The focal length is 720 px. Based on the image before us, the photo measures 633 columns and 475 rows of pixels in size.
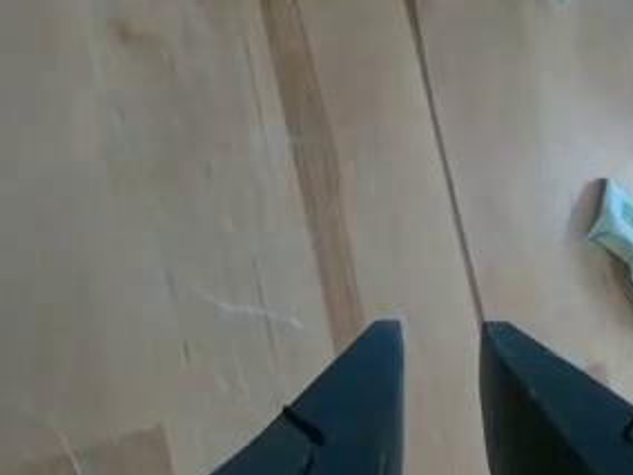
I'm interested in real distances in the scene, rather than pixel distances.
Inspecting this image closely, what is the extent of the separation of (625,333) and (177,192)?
0.142m

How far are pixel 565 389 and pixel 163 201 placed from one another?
111 millimetres

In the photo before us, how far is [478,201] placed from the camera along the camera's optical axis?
204 mm

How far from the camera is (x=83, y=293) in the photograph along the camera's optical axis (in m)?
0.159

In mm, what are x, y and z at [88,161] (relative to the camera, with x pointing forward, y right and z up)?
(163, -49, 16)

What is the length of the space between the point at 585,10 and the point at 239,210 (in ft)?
0.455

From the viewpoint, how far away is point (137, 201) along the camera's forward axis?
0.166m

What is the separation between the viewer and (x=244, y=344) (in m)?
0.171

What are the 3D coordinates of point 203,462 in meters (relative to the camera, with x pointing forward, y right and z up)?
(0.163, -0.024, -0.050)

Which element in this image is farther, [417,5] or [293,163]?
[417,5]

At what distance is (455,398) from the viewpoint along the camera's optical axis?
191 millimetres

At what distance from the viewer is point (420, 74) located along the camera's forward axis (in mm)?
202

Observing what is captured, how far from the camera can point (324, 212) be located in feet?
0.603

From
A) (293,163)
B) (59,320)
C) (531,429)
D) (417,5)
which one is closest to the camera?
(531,429)

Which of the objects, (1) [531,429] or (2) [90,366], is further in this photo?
(2) [90,366]

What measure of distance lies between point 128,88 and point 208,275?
0.151ft

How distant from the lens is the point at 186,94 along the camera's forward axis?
0.174 metres

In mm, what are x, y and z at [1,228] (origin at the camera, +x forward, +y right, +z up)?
(155, -64, 2)

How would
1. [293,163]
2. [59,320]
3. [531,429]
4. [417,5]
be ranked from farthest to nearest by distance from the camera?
[417,5]
[293,163]
[59,320]
[531,429]

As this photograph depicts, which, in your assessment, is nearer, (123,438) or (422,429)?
(123,438)

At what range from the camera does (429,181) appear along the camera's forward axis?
198 millimetres

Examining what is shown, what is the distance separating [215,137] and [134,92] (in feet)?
0.067

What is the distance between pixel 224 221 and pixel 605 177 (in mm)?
126
